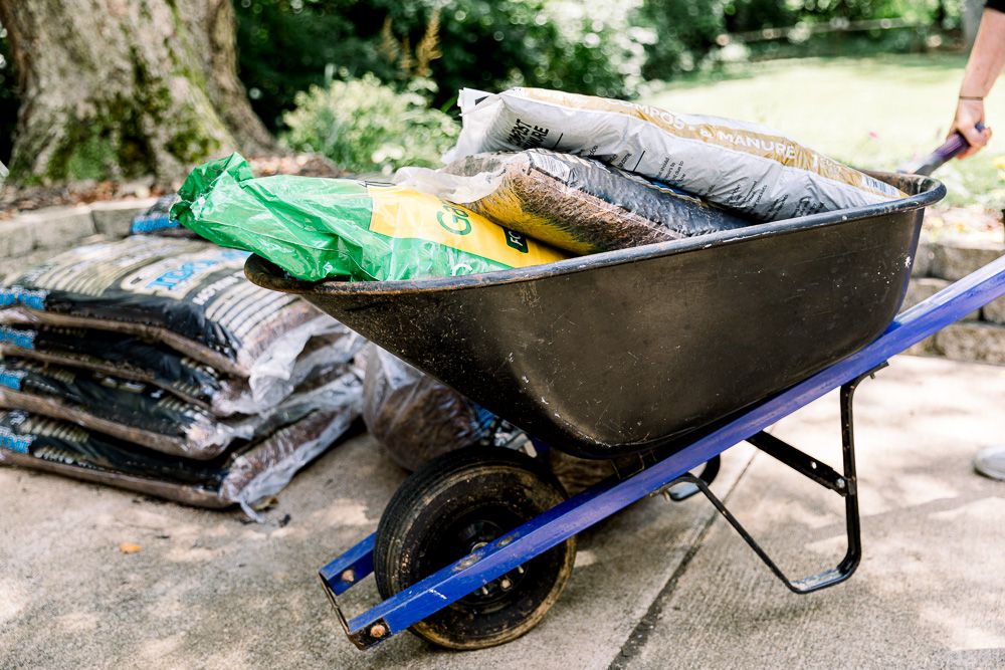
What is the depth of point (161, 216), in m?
3.303
